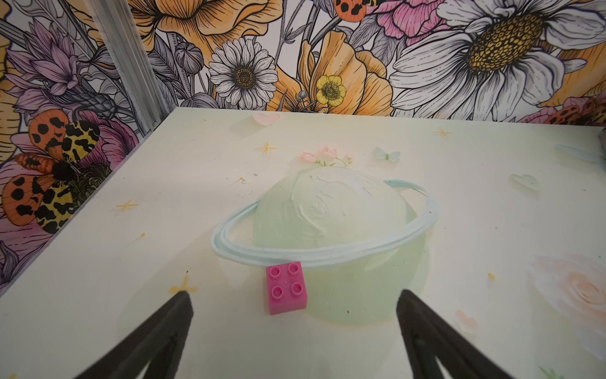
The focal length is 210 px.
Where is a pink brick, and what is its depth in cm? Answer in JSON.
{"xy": [285, 292], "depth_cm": 17.1}
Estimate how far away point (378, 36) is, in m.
0.358
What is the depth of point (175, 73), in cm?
40.3
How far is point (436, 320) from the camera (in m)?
0.079
